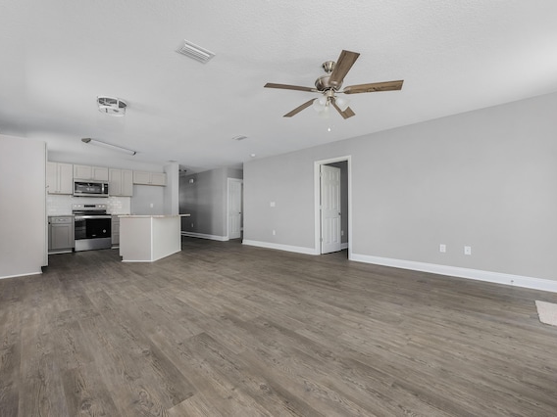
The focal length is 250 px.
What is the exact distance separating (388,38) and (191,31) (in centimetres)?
168

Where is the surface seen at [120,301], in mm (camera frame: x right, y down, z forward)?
(-1827, 1065, 2817)

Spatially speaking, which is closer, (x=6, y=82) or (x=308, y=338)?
(x=308, y=338)

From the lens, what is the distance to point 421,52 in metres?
2.40

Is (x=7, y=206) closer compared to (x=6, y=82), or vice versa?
(x=6, y=82)

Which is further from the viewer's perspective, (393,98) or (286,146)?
(286,146)

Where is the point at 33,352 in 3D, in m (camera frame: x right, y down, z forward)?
(-1.79, 1.06, 1.77)

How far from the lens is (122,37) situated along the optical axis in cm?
210

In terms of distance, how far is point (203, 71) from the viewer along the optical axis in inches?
104

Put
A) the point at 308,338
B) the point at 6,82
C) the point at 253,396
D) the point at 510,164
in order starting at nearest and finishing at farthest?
the point at 253,396
the point at 308,338
the point at 6,82
the point at 510,164

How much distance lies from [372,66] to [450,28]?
0.66 meters

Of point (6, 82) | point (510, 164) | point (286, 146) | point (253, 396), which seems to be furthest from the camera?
point (286, 146)

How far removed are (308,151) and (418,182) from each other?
8.21 ft

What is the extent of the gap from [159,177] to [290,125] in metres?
5.40

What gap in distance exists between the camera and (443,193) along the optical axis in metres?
4.13

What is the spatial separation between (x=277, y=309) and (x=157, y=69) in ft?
9.28

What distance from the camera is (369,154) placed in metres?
4.96

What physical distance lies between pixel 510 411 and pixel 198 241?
799cm

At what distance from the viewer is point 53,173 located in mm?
5972

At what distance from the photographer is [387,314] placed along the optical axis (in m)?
2.56

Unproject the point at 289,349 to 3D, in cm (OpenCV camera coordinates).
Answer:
(8, 107, 189)

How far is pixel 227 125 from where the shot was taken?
4.37 meters

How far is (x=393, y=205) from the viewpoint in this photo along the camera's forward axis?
4664mm
